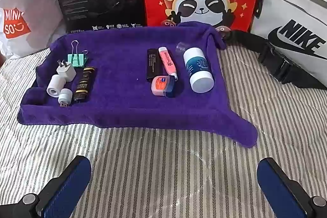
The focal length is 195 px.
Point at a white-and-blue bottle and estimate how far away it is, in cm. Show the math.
Location: (197, 68)
Edge pixels: (188, 72), (208, 67)
Size in pixels = sqrt((208 - 188)^2 + (72 - 67)^2) = 21 px
True size: about 3.2 cm
Depth = focal length * true size / size in pixels = 195 * 3.2 / 21 = 29.7 cm
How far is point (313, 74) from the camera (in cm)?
31.4
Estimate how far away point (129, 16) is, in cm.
39.8
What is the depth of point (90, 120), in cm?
26.2
